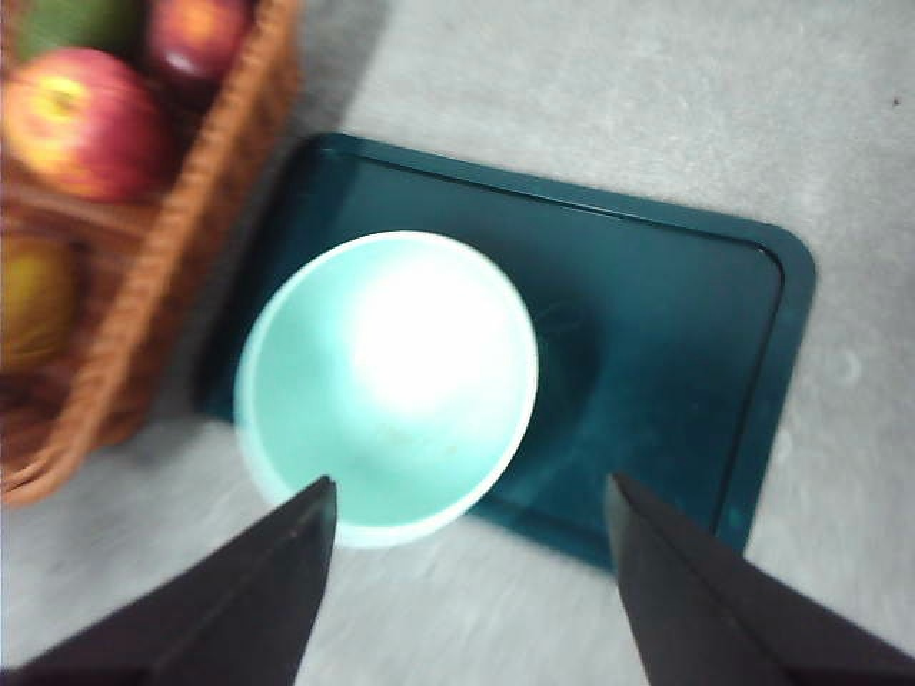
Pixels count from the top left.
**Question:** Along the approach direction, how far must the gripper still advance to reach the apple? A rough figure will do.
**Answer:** 21 cm.

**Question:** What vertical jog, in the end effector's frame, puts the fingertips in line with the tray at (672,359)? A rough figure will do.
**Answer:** Down: 4 cm.

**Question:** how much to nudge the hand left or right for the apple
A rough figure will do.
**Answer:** Left: 18 cm.

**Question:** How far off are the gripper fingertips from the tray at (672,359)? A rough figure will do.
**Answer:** 18 cm.

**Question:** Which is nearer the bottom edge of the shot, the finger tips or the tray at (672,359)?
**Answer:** The finger tips.

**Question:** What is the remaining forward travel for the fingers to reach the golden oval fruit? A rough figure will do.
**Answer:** 19 cm.

